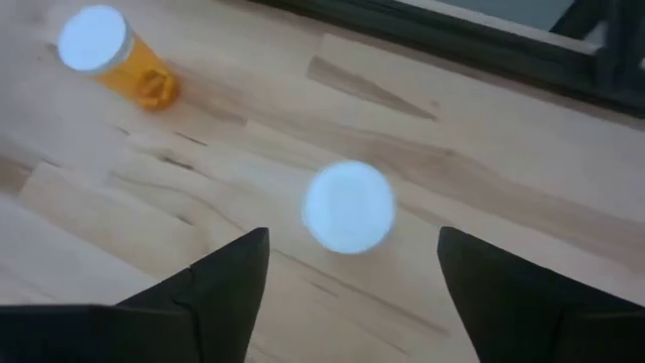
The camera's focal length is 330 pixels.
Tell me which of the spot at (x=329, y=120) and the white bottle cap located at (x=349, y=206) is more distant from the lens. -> spot at (x=329, y=120)
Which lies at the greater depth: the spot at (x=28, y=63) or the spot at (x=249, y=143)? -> spot at (x=28, y=63)
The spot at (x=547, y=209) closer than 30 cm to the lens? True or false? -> True.
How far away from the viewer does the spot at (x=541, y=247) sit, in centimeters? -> 20.5
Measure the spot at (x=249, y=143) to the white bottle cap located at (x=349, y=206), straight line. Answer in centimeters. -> 11.6
